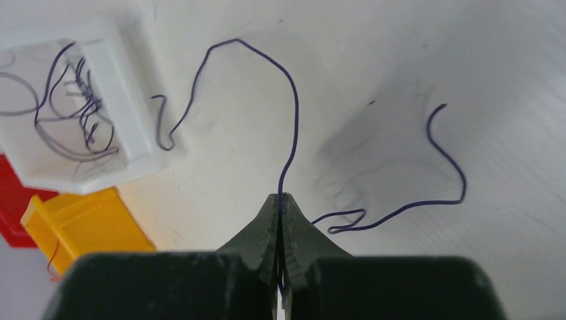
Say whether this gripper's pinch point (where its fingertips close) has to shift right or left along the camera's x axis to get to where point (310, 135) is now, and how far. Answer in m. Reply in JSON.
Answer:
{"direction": "right", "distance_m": 0.022}

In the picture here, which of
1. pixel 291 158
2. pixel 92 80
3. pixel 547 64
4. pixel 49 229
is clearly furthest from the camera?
pixel 49 229

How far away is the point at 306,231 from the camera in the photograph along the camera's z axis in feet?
0.30

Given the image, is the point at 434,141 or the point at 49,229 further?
the point at 49,229

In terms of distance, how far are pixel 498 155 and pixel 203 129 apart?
0.20 meters

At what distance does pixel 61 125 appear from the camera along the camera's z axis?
1.057 ft

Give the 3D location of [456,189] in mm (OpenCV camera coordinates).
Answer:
(98, 16, 155)

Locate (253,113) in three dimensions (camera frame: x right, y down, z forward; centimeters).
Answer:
(-1.8, -3.4, 20.8)

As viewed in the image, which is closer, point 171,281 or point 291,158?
point 171,281

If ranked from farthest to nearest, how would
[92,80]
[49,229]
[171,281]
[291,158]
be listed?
[49,229] > [92,80] > [291,158] > [171,281]

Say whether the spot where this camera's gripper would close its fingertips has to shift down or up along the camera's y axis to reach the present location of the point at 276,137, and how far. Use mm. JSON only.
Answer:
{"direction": "up", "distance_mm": 34}

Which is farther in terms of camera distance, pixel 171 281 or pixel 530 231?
pixel 530 231

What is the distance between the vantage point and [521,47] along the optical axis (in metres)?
0.12

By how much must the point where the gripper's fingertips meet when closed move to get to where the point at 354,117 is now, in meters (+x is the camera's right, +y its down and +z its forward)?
(0.046, -0.043, 0.020)

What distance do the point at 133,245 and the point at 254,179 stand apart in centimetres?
23.3

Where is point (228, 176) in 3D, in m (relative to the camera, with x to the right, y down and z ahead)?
(-0.044, 0.015, 0.250)

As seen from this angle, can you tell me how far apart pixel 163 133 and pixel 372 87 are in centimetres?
20.0

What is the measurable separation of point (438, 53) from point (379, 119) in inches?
1.72

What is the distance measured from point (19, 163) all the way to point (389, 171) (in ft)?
1.15

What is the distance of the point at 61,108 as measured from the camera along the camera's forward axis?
0.32 m

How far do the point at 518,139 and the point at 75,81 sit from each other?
0.38 metres

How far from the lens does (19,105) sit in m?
0.29

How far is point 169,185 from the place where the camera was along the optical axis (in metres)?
0.31

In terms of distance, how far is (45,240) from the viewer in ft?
1.26

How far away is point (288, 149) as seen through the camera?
8.08 inches

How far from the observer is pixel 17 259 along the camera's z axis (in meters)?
0.76

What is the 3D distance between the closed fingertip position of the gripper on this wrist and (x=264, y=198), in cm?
9.0
